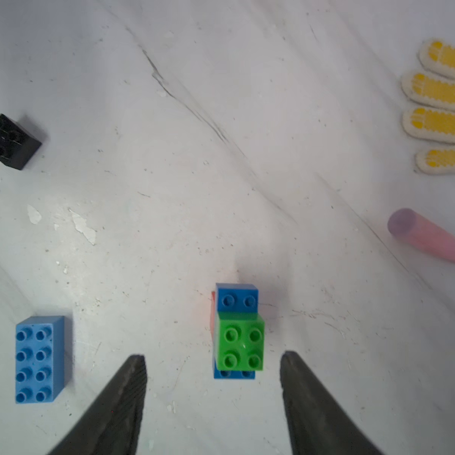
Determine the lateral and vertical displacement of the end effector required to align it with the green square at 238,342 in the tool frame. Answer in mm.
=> Right 18 mm; down 59 mm.
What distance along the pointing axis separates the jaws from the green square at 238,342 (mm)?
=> 60 mm.
